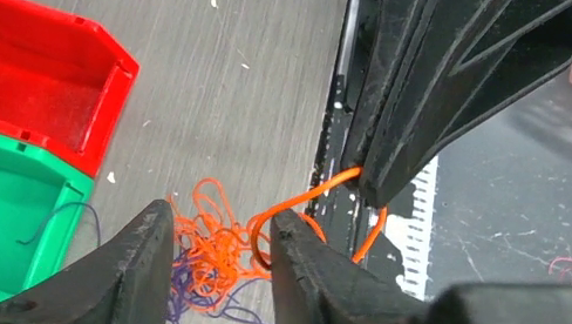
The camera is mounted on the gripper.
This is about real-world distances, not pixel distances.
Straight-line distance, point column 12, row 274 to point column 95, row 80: 8 inches.
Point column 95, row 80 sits 19 inches from the camera.
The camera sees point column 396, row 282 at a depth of 21 inches.
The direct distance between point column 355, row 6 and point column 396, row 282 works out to 12 inches.
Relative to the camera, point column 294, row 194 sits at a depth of 21 inches.
